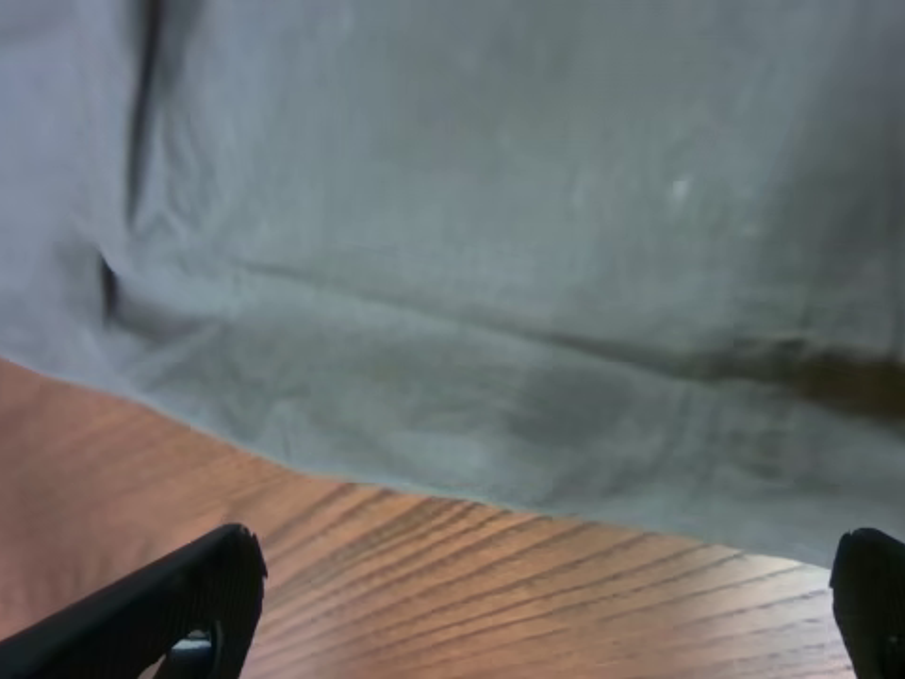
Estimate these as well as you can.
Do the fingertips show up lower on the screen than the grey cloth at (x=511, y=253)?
yes
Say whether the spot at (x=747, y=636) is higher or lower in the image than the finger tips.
lower
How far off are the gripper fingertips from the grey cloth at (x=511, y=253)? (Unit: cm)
11.1
